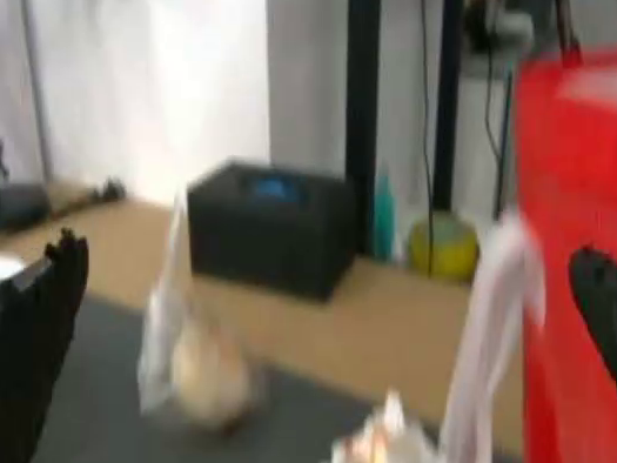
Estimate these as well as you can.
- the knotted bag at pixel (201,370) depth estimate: 50.1 cm
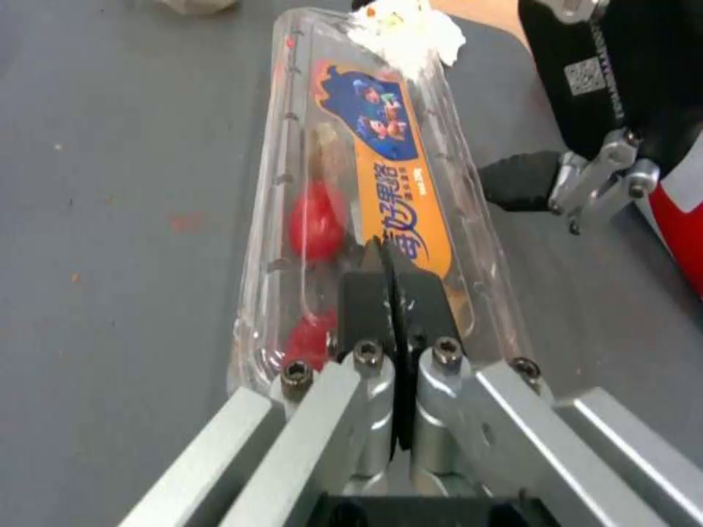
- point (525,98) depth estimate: 33.4 cm
